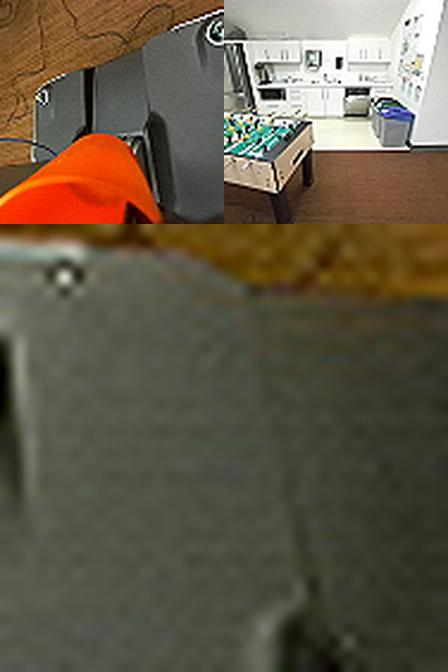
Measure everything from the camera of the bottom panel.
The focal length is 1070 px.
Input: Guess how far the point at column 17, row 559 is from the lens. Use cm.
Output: 47.3cm
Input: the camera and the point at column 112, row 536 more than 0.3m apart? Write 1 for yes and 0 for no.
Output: 1
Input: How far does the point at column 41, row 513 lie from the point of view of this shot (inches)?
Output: 19.0in
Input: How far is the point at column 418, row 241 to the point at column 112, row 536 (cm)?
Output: 37.6cm
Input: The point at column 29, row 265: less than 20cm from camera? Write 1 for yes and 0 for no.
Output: 0
